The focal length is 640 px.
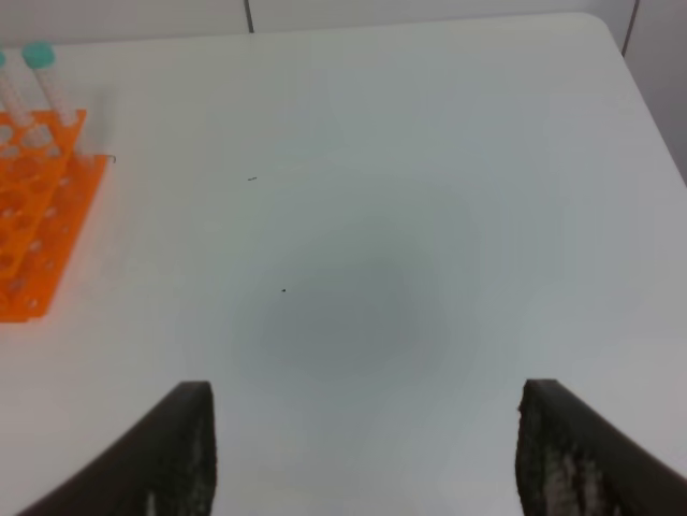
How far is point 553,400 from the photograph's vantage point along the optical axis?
10.7 cm

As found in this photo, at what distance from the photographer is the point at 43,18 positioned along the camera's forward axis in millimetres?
669

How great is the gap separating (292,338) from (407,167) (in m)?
0.188

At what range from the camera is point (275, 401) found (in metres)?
0.402

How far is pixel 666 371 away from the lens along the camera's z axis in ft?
1.320

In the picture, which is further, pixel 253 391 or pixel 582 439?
pixel 253 391

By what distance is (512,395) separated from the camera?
39.7 cm

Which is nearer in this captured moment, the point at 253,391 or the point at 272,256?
the point at 253,391

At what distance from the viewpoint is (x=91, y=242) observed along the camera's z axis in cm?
49.7

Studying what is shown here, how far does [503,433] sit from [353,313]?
4.90 inches

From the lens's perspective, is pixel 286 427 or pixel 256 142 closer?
pixel 286 427

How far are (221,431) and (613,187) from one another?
347 millimetres

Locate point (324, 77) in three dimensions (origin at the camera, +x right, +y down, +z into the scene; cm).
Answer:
(-1.6, -17.7, 62.5)

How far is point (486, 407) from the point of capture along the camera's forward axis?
39.2cm

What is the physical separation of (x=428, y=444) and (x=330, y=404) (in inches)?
2.52

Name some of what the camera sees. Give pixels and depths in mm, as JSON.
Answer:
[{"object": "rack", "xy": [39, 237], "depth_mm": 461}]

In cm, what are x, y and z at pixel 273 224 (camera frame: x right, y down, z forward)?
(-5.3, -2.9, 50.2)

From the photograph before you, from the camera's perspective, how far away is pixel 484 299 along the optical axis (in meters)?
0.445
